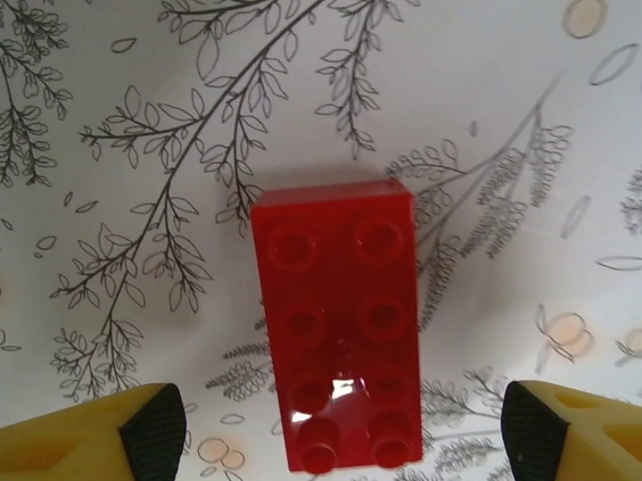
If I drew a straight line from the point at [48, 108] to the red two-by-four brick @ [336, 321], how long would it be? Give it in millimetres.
about 79 millimetres

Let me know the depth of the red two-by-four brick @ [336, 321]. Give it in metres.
about 0.090 metres

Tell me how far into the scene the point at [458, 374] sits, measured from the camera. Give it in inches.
about 4.6 inches

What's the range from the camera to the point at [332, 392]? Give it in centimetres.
about 9.5 centimetres

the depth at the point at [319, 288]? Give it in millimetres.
about 89 millimetres

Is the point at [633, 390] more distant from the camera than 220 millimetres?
no

